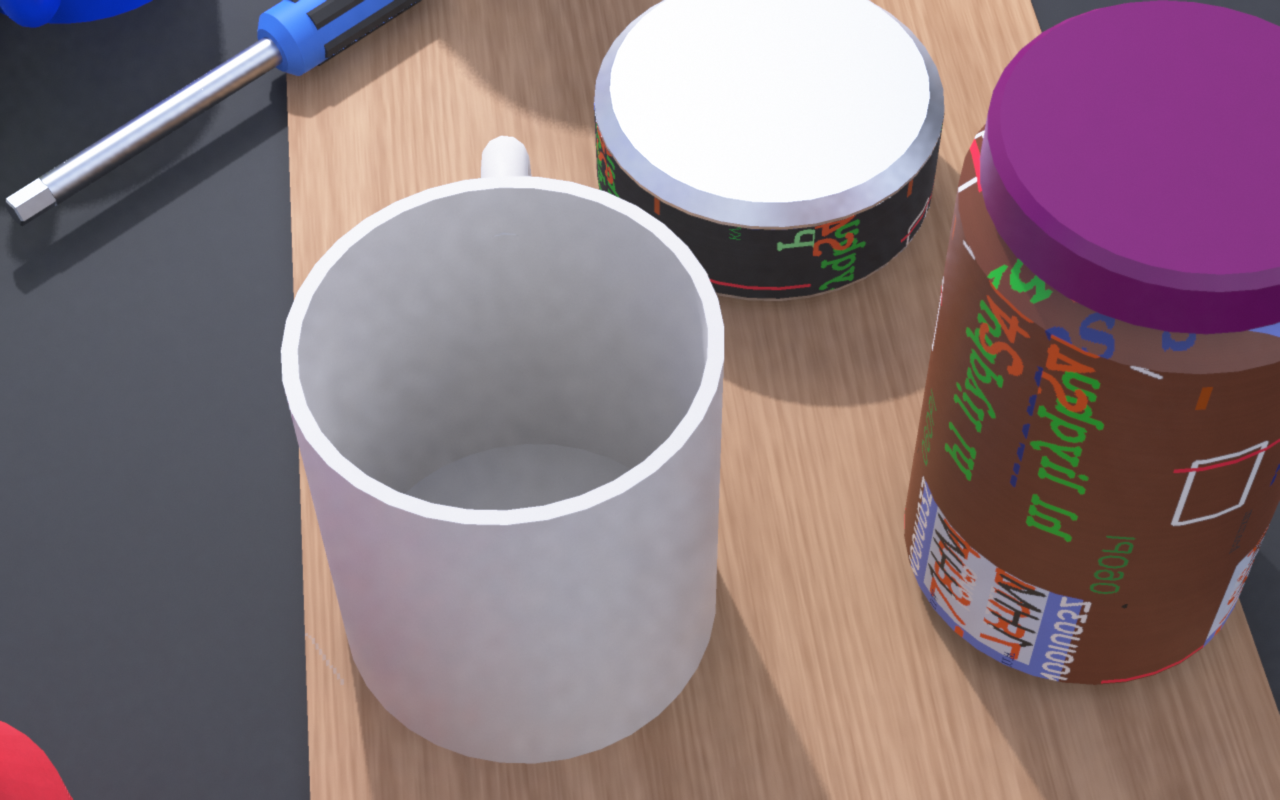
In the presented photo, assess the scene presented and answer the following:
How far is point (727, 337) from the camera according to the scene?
1.627ft

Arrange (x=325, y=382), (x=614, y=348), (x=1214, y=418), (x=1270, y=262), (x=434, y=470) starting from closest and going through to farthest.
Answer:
(x=1270, y=262) < (x=1214, y=418) < (x=325, y=382) < (x=614, y=348) < (x=434, y=470)

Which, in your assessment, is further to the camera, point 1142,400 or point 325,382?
point 325,382

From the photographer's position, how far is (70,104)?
55.0 centimetres

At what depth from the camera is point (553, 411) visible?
0.46 m

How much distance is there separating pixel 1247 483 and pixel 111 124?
31.4 cm

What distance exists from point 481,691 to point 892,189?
0.521 feet

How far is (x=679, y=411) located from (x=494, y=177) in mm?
64

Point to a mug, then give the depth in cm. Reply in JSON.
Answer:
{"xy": [512, 406], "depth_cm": 46.1}

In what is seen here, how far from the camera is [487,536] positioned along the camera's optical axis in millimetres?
359

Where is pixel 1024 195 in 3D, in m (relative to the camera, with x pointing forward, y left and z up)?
(0.344, -0.064, 0.034)

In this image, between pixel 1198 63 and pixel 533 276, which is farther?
pixel 533 276

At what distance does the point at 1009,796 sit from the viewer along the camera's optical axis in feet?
1.39

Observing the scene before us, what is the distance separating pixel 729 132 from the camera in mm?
488

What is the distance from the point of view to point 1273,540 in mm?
463

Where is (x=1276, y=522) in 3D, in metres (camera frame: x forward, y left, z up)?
(0.466, -0.144, -0.028)

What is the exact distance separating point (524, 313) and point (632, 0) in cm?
16.2

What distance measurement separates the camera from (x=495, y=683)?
1.319ft
